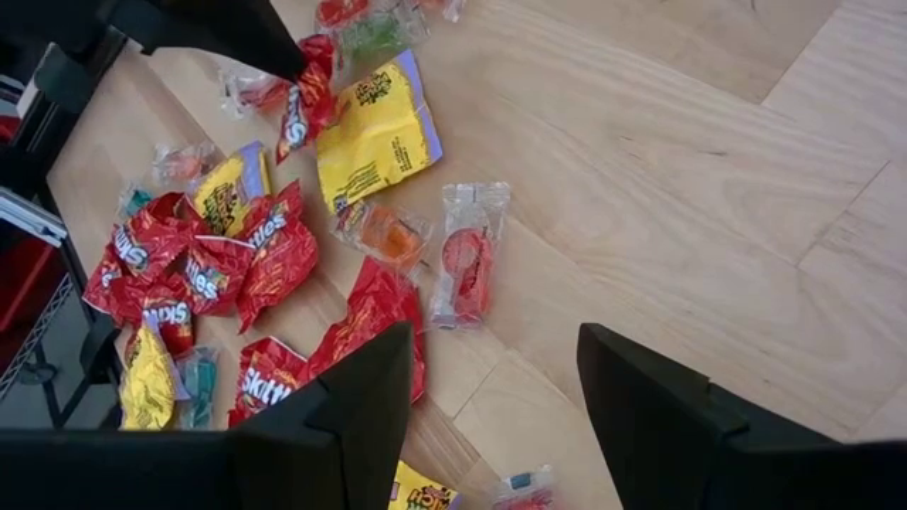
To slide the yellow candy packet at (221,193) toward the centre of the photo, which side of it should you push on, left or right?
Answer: left
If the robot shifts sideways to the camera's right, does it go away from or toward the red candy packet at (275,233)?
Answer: away from
